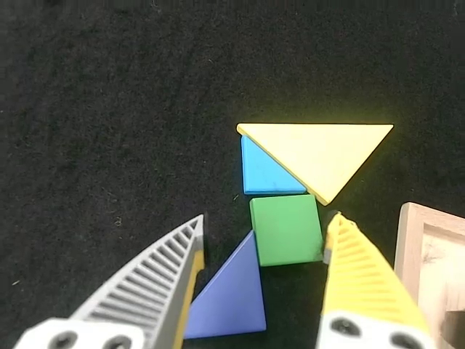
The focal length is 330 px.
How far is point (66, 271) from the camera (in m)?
0.164
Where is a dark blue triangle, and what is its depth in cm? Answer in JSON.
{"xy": [229, 298], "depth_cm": 15.8}
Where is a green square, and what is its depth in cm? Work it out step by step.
Pixel: (286, 230)
Edges: (283, 196), (290, 264)
Apparent size = sqrt((290 - 283)^2 + (264 - 196)^2) = 68 px
Physical size ≈ 3.5 cm
Depth = focal length * physical size / apparent size = 330 * 3.5 / 68 = 17.0 cm
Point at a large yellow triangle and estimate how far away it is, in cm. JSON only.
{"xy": [320, 152], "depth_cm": 19.2}
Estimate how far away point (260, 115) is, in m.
0.206
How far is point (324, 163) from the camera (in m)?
0.190
